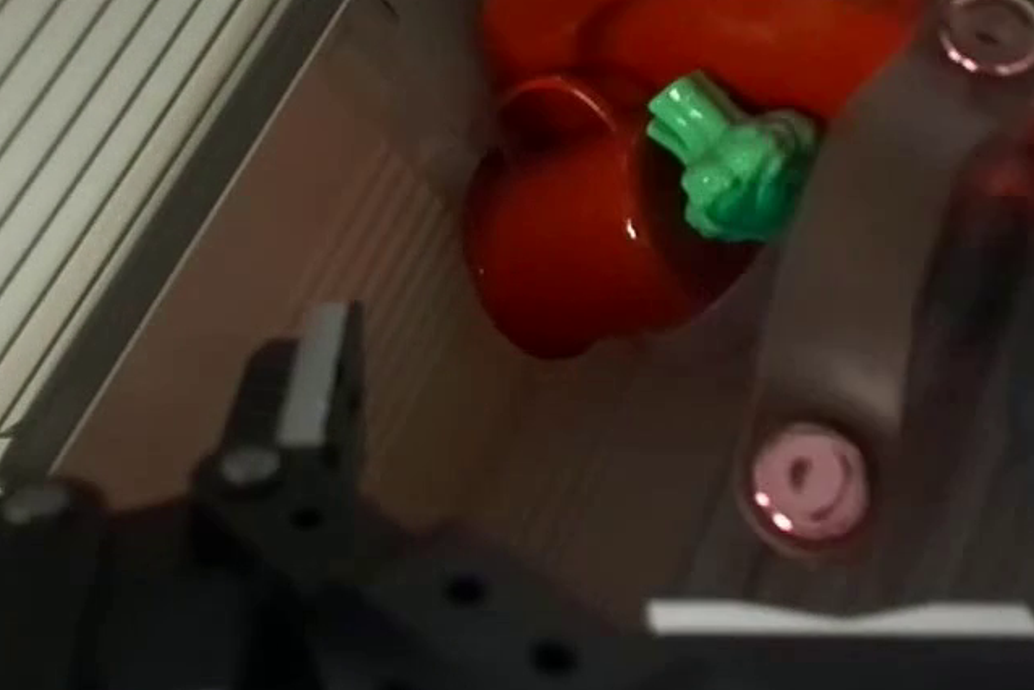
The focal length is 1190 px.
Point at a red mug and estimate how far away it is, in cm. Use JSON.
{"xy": [591, 263], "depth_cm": 44.0}
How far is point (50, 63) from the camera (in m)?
0.300
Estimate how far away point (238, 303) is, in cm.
36.9
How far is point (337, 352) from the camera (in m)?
0.140
